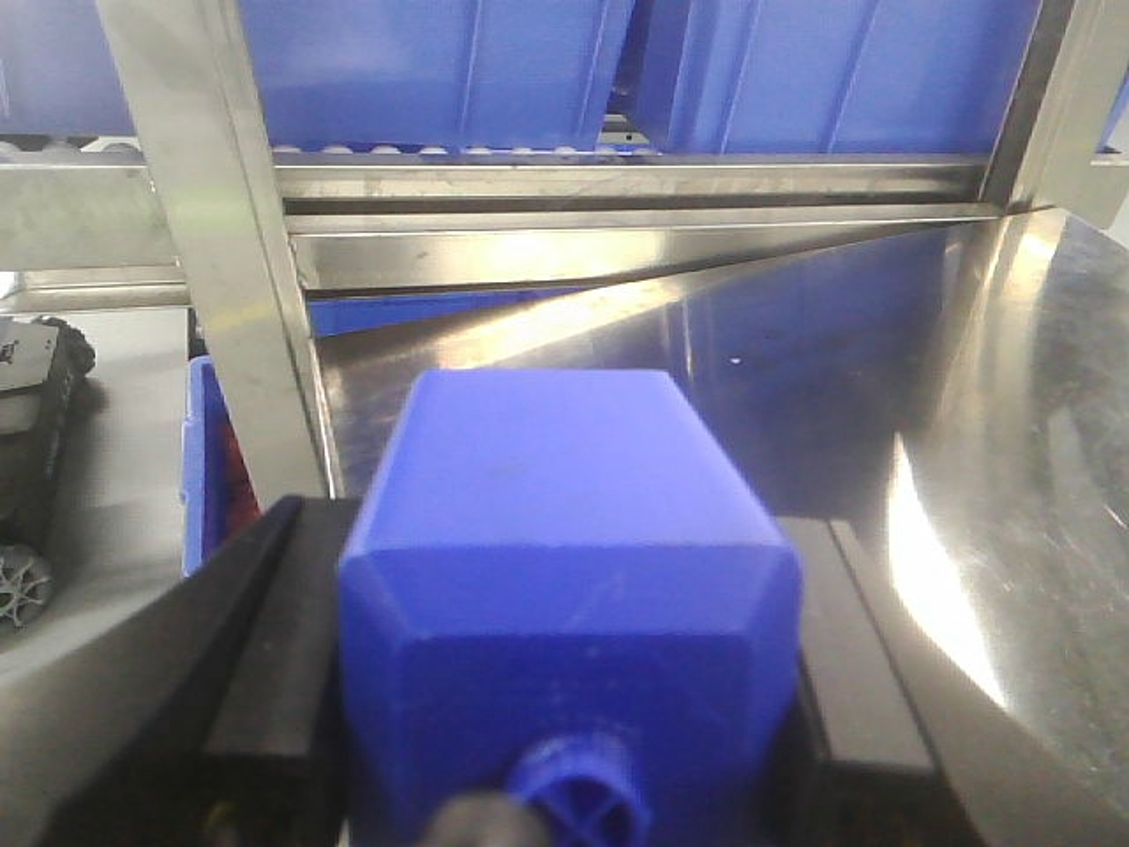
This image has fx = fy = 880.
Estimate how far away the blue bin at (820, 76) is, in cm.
67.2
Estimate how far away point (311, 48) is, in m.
0.576
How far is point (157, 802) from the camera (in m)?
0.066
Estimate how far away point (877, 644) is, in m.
0.089
